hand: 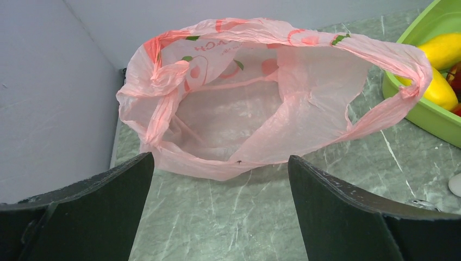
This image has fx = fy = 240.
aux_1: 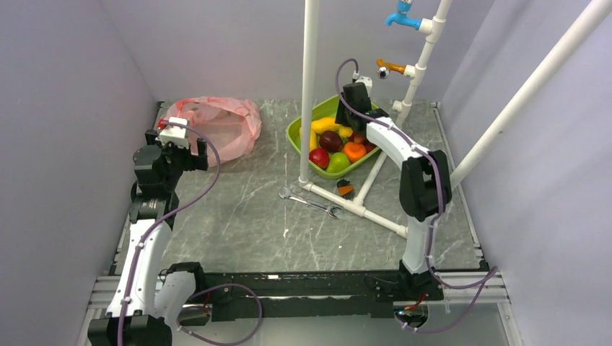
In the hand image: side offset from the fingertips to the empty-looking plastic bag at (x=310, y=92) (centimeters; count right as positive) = 14
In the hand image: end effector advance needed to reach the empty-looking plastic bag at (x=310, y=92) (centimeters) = 21
